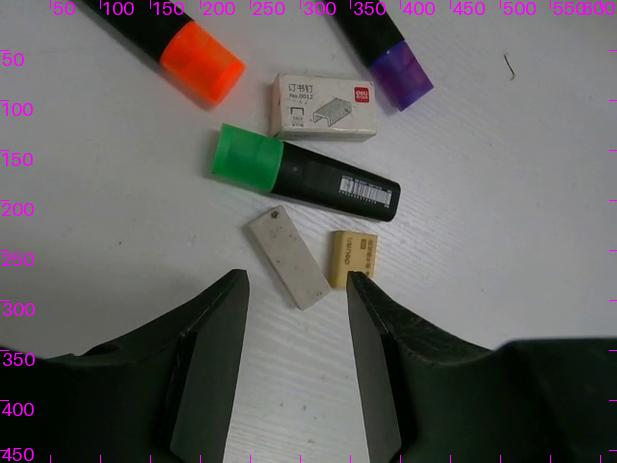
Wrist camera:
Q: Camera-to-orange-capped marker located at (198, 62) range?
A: 17.7cm
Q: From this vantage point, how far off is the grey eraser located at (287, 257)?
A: 19.6cm
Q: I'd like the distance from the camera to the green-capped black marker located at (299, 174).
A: 19.3cm
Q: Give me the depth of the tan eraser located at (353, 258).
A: 20.5cm
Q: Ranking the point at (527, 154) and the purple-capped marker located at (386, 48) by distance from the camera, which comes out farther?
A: the point at (527, 154)
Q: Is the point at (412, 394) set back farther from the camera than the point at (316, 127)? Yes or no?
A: no
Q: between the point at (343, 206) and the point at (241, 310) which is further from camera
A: the point at (343, 206)
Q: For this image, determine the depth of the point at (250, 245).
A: 20.1cm
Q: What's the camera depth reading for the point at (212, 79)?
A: 18.0cm
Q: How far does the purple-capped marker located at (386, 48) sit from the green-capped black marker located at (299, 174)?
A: 8.7cm
